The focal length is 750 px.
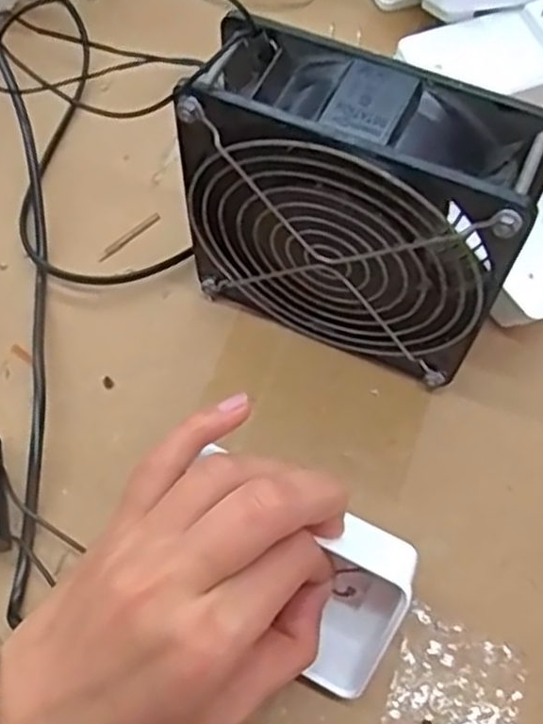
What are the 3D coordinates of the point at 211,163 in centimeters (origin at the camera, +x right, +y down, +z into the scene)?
(-2.1, -6.8, 26.2)

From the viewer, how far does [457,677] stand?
272mm

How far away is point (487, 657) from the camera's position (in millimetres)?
275

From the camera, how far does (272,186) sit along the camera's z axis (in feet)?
0.848

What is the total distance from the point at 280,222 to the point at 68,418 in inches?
4.84

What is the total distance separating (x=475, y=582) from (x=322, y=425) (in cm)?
8.5

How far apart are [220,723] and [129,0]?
386mm

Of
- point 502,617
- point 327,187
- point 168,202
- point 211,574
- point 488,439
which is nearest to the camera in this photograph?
point 211,574

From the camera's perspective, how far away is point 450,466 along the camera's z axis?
308 mm

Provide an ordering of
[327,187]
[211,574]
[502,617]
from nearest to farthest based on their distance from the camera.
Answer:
[211,574] → [327,187] → [502,617]

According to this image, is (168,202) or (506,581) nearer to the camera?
(506,581)

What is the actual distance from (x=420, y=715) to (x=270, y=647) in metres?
0.067

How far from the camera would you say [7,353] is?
32.9 centimetres

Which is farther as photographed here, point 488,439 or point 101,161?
point 101,161

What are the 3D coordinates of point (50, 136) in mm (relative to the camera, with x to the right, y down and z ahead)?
(-112, -114, 380)

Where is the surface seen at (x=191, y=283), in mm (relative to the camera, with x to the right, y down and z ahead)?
(-37, -36, 348)

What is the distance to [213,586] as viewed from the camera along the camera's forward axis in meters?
0.209

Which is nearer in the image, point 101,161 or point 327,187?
point 327,187

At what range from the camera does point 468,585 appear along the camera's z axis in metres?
0.287

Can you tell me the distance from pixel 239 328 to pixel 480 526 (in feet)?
0.431

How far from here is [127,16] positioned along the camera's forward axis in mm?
441

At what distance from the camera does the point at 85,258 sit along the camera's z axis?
353mm

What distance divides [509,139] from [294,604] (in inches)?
6.53
